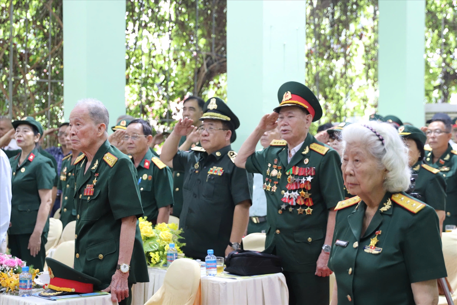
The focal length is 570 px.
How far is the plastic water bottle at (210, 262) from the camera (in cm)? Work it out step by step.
Edges: (210, 249), (211, 275)
Actual span ≈ 19.8 cm
Span in pixels = √((211 - 210)² + (275 - 249)²) = 26 px
Depth = focal length × actual span / span in pixels = 570 × 19.8 / 26 = 434.1 cm
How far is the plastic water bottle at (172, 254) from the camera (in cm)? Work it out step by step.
Edges: (169, 243), (169, 265)
Actual span ≈ 18.0 cm
Span in pixels = 265 - 243 = 22 px
Depth = focal length × actual span / span in pixels = 570 × 18.0 / 22 = 466.4 cm
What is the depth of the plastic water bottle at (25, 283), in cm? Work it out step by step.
Edges: (25, 265), (25, 296)
Actual span ≈ 18.8 cm
Span in pixels = 296 - 265 = 31 px
Depth = focal length × actual span / span in pixels = 570 × 18.8 / 31 = 345.7 cm
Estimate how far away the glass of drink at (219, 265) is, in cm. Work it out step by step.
Edges: (219, 256), (219, 274)
Actual span ≈ 13.4 cm
Span in pixels = 274 - 256 = 18 px
Depth = focal length × actual span / span in pixels = 570 × 13.4 / 18 = 424.3 cm
